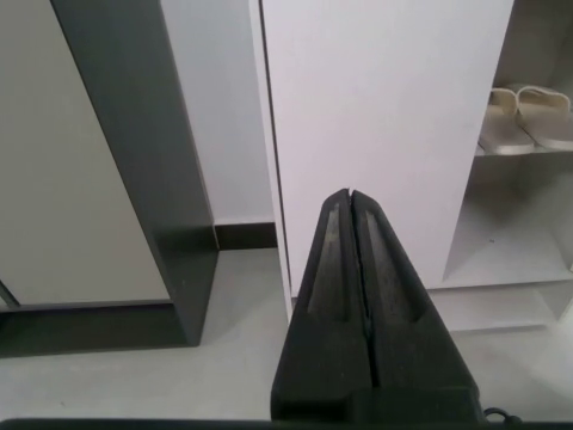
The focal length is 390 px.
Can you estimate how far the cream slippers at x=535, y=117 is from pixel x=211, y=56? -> 57.4cm
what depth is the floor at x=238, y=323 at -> 83.3cm
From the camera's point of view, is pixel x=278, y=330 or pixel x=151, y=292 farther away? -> pixel x=278, y=330
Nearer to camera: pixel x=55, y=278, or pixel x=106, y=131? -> pixel x=106, y=131
